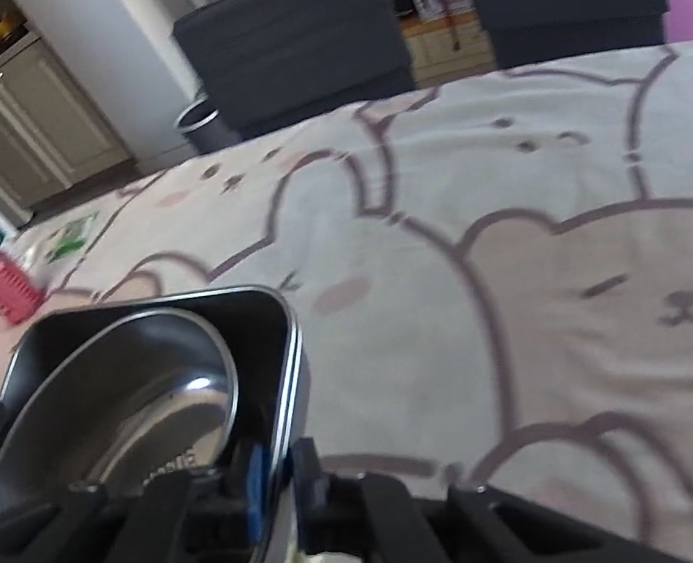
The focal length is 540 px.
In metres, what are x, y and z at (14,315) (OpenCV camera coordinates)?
(-0.401, 0.036, 0.570)

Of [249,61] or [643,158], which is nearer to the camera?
[643,158]

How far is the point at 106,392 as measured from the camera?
17.5 centimetres

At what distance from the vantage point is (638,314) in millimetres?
304

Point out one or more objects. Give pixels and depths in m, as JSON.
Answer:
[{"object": "tabletop", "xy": [570, 282], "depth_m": 0.339}]

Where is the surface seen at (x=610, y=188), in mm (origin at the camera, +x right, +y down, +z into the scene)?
(204, -73, 378)

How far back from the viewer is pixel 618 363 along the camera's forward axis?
0.289 metres

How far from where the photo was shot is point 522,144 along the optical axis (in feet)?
1.470

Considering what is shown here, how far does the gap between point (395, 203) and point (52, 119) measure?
2.441 metres

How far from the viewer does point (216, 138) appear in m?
2.058

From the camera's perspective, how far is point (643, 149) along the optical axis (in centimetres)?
39.3

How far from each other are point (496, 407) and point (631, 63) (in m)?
0.401

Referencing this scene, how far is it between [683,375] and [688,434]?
0.037 metres

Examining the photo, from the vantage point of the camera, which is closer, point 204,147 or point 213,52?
point 213,52

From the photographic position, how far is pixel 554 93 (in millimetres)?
480

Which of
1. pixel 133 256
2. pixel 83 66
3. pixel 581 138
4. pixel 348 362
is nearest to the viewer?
pixel 348 362

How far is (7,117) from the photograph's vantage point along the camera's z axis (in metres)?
2.238

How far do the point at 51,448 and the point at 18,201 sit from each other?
3124mm
